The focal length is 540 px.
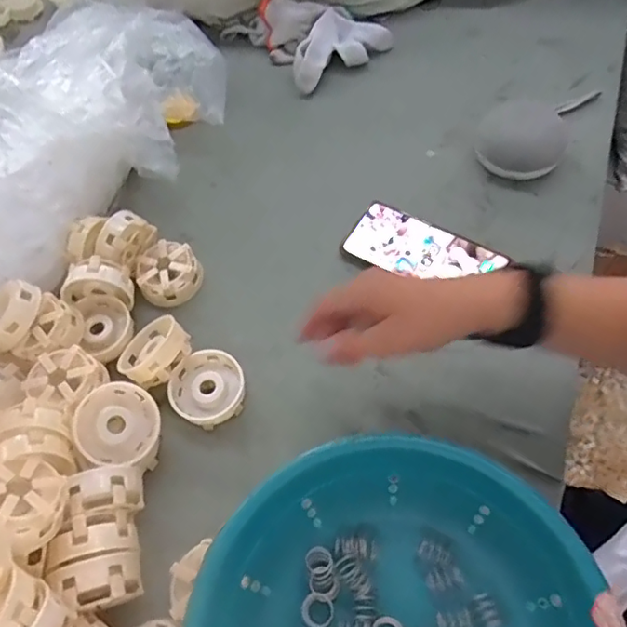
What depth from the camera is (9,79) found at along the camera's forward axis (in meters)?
0.571

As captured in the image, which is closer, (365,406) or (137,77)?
(365,406)

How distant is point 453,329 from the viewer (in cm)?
38.4

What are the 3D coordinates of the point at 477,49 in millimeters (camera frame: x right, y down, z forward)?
(223, -358, 738)

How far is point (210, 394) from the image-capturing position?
502 mm

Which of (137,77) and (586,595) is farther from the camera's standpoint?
(137,77)

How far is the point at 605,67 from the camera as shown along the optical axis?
722 mm

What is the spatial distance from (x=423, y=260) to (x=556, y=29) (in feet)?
1.367

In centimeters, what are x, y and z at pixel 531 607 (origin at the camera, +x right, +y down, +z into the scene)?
(15.6, 21.0, 38.8)

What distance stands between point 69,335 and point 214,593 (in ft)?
0.900

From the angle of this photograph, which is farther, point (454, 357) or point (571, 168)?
point (571, 168)

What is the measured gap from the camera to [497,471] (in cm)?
38.0

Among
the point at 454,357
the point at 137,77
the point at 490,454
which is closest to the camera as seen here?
the point at 490,454

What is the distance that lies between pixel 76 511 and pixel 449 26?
752 millimetres

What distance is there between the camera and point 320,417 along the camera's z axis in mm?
496

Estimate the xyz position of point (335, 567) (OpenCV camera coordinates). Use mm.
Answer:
(17, 194, 415)

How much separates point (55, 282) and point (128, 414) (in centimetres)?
19.0

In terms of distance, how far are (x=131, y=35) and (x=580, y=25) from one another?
593 millimetres

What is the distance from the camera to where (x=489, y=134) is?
64.2 centimetres

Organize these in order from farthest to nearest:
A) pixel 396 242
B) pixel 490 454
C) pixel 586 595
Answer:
pixel 396 242
pixel 490 454
pixel 586 595

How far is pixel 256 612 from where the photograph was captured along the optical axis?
399mm

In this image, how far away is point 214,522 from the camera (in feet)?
1.558

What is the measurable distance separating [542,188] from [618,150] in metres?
1.008
